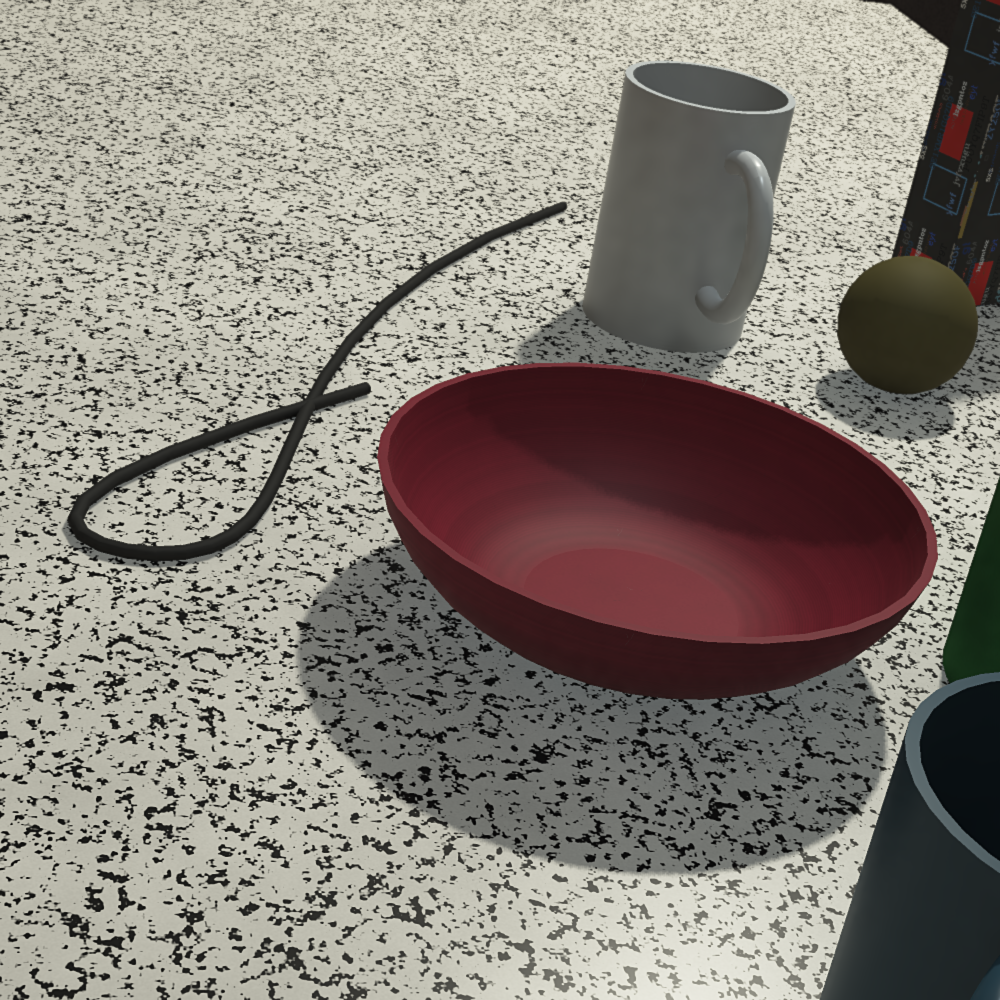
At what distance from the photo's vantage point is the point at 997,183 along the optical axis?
2.623 feet

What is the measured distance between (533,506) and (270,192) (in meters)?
0.317

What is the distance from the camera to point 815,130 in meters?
1.071

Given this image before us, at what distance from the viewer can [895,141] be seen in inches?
42.38

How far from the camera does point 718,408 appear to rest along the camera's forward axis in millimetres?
591

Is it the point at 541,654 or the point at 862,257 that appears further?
the point at 862,257

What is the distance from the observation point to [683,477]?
59.0 centimetres

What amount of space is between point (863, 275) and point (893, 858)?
404 millimetres

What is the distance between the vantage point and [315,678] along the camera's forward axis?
19.25 inches

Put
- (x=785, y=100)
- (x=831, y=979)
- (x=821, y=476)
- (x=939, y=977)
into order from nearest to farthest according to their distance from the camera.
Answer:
1. (x=939, y=977)
2. (x=831, y=979)
3. (x=821, y=476)
4. (x=785, y=100)

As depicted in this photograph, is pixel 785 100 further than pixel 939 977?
Yes

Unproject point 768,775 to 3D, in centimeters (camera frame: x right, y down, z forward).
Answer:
(7.4, 7.6, 48.1)

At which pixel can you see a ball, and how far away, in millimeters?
[907, 325], 693 millimeters

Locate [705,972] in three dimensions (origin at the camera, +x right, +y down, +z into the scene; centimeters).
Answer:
(4.8, 11.1, 40.9)

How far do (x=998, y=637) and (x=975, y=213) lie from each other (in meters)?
0.344

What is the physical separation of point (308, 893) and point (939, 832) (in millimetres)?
153

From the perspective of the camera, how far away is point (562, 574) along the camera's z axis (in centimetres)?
55.1

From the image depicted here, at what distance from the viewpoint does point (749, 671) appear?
1.507 feet
